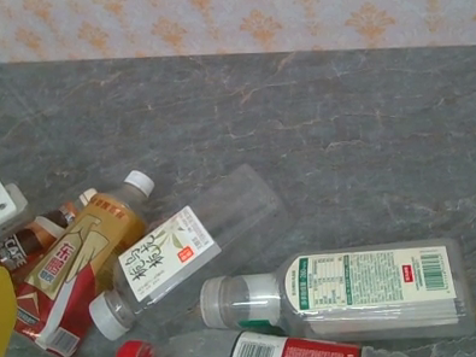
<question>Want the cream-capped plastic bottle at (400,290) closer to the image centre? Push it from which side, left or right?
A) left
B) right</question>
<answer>B) right</answer>
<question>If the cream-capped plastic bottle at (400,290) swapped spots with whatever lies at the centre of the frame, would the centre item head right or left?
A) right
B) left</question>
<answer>A) right</answer>
